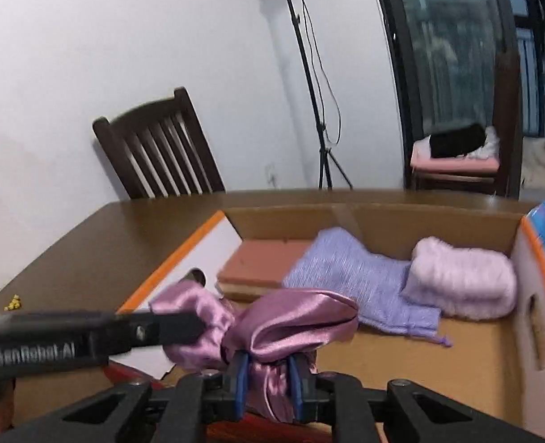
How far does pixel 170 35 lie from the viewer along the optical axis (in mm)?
1036

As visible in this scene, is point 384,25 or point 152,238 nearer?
point 152,238

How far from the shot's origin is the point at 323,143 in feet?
5.536

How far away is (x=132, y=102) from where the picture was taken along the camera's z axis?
0.927 metres

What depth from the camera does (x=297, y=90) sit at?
1.745 metres

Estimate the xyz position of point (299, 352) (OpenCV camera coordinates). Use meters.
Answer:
(0.011, 0.052, 0.125)

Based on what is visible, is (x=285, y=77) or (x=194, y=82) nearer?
(x=194, y=82)

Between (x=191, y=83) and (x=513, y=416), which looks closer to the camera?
(x=513, y=416)

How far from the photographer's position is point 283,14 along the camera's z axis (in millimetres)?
1532

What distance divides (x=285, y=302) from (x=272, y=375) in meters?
0.030

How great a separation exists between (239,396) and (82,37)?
1027 mm

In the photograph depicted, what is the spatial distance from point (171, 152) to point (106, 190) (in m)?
0.252

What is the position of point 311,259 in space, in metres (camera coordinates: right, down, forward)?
(0.034, 0.033, 0.289)

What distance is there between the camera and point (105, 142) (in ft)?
2.580

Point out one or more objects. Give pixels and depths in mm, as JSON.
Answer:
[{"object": "lilac knit cloth", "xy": [352, 276], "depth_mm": 275}, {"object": "brown wooden table", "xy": [89, 244], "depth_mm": 612}, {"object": "shiny pink satin cloth", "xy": [268, 323], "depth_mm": 127}, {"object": "dark wooden chair", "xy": [160, 151], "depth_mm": 973}, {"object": "fluffy pale purple roll", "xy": [464, 278], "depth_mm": 237}]

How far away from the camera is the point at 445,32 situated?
1361 millimetres

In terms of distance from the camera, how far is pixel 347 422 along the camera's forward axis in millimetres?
64

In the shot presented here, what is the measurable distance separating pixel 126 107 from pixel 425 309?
96.9cm
